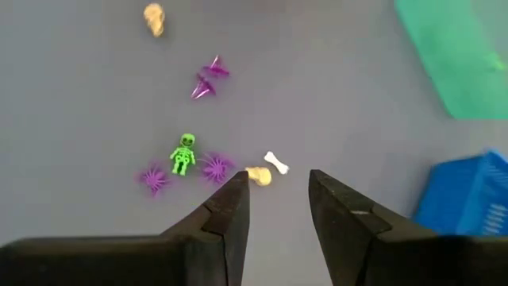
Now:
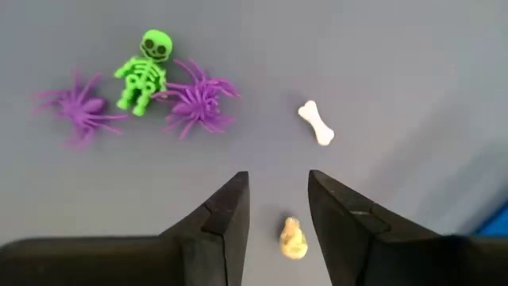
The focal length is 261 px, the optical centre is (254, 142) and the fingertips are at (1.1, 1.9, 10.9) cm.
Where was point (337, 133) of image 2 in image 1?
[290, 167]
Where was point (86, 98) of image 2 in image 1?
[155, 172]
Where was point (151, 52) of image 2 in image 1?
[185, 143]
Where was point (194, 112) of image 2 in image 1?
[212, 170]
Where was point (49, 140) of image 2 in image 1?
[137, 198]
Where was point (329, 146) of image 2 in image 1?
[286, 175]
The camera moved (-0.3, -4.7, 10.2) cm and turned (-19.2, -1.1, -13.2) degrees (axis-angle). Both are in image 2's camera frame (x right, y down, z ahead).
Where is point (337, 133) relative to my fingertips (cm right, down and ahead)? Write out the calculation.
Match in image 1: (290, 167)
Lens distortion: small
Corrected for the turn = (290, 167) rotated by (19.2, 1.1, 13.2) degrees = (299, 87)
Shift in y = 87 − 133 = -46 px
Pixels from centre = 87 − 142 = -55 px
Depth = (focal length × move down − pixels from centre × move ahead) / shift = (261 × (-4.7) − (-55) × 10.2) / (-46) = (-1226.7 − (-561)) / (-46) = -665.7 / (-46) = 14.5 cm
Right of the camera = (x − centre x) × depth / focal length = (337 − 254) × 14.5 / 261 = 4.6 cm
Down from the camera = (y − centre y) × depth / focal length = (133 − 142) × 14.5 / 261 = -0.5 cm
From the fingertips = (right, down, depth) − fingertips = (4.6, -0.5, 14.5) − (1.1, 1.9, 10.9) = (3.5, -2.4, 3.6) cm
Between the fingers? no
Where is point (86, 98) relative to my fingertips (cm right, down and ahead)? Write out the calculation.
Match in image 1: (155, 172)
Lens distortion: small
Corrected for the turn = (155, 172) rotated by (19.2, 1.1, 13.2) degrees = (164, 61)
Shift in x = 164 − 86 = 78 px
Pixels from centre = 164 − 254 = -90 px
Depth = (focal length × move right − pixels from centre × move ahead) / shift = (261 × (-0.3) − (-90) × 10.2) / 78 = (-78.3 − (-918)) / 78 = 839.7 / 78 = 10.8 cm
Right of the camera ≈ -7.1 cm
Down from the camera ≈ -1.9 cm
From the fingertips = (right, down, depth) − fingertips = (-7.1, -1.9, 10.8) − (1.1, 1.9, 10.9) = (-8.2, -3.8, -0.1) cm
Between the fingers? no
